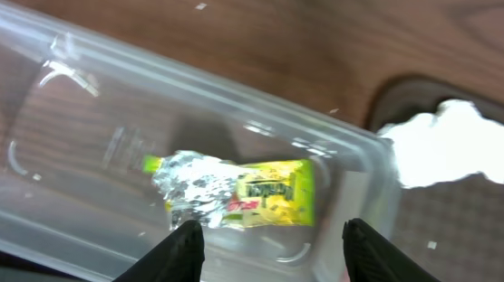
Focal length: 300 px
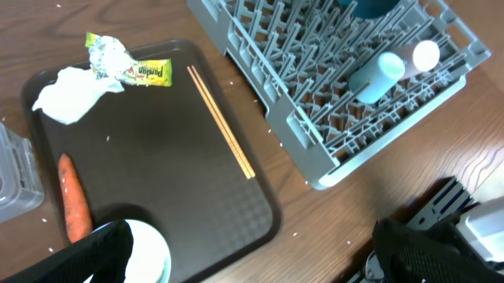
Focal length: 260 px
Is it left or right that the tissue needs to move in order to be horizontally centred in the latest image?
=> Right.
